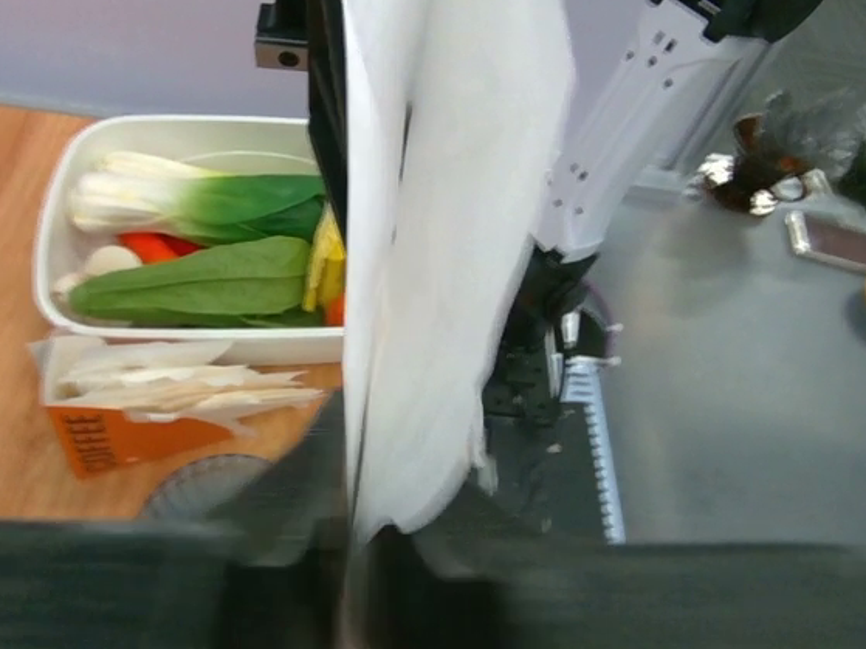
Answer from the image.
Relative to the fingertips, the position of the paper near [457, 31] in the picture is higher.
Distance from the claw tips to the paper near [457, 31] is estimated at 9 cm.
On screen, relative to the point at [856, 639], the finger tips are higher.
